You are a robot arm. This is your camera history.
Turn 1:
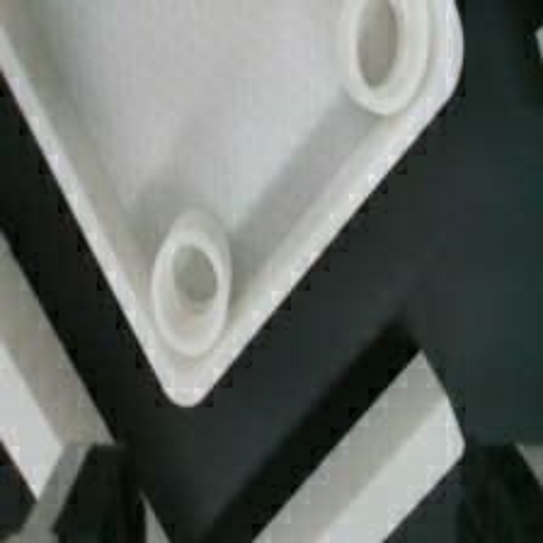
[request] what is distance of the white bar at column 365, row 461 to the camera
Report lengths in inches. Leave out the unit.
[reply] 7.4
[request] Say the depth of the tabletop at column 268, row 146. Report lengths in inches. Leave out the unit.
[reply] 7.3
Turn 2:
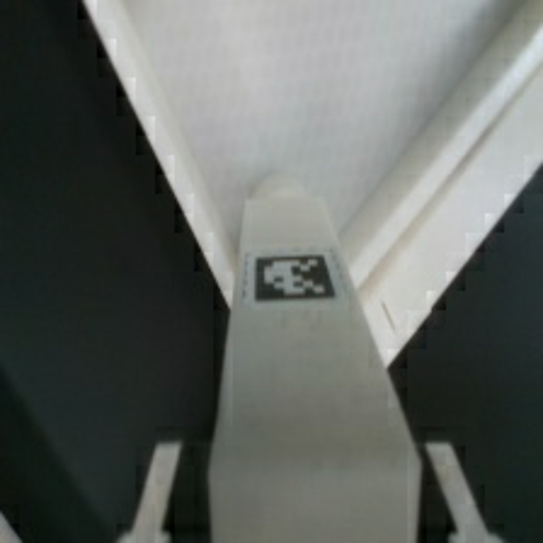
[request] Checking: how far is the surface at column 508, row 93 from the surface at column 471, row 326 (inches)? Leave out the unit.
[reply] 2.9
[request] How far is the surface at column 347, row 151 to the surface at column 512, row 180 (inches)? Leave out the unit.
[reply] 2.7
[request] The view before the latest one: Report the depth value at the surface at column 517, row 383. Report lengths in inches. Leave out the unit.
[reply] 8.4
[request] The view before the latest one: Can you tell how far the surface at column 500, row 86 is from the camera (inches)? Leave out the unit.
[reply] 7.4
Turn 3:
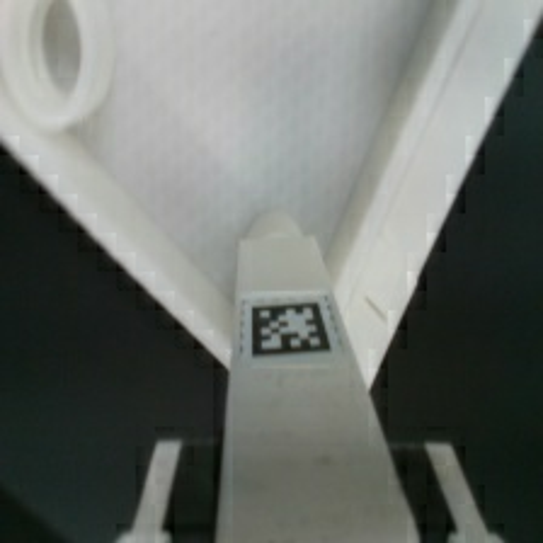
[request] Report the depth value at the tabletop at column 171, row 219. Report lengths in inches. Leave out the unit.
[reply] 6.9
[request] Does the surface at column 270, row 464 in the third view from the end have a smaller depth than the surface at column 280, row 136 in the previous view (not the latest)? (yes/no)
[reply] no
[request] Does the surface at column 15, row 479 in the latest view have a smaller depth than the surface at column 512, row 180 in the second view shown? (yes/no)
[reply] no
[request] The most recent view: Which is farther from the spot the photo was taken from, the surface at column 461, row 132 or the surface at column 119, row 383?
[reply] surface at column 119, row 383
